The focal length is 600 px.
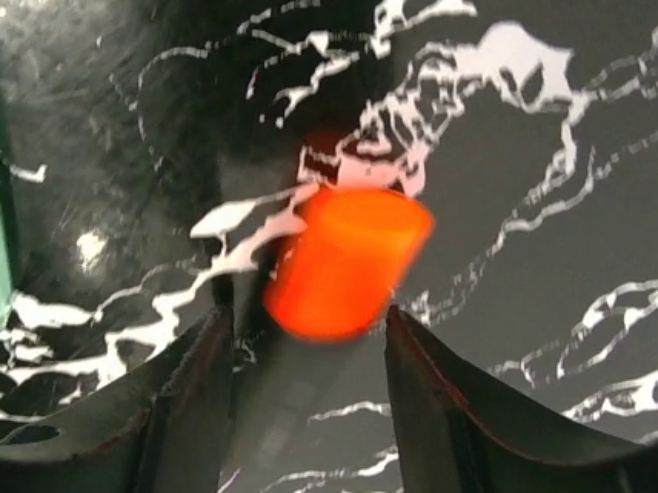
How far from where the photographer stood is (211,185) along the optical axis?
0.413 ft

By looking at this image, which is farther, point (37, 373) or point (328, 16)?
point (37, 373)

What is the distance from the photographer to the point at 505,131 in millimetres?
125

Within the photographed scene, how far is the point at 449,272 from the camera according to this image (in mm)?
153

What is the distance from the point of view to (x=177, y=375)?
100mm

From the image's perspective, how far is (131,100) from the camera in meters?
0.111

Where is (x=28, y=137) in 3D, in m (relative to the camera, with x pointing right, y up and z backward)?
(-0.058, 0.021, -0.113)

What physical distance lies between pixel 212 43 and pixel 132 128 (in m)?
0.024

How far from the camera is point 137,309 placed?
0.490 ft

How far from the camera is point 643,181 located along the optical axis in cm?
13.9

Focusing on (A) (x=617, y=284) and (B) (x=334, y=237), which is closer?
(B) (x=334, y=237)

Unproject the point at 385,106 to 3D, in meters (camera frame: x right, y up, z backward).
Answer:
(0.011, 0.027, -0.118)

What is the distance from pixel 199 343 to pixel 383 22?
0.069 metres

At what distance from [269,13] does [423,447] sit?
0.258 ft

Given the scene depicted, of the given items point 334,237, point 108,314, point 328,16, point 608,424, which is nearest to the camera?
point 328,16

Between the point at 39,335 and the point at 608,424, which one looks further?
the point at 608,424

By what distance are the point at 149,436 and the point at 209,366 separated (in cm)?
4.0

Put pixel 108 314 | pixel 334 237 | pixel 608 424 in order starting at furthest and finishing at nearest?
pixel 608 424, pixel 108 314, pixel 334 237

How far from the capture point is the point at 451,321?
6.55 inches

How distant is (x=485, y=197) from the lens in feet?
0.450

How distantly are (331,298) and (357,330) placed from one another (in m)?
0.015

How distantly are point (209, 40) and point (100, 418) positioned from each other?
2.56 inches

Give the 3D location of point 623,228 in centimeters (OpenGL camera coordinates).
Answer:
(7.2, 0.5, -14.9)
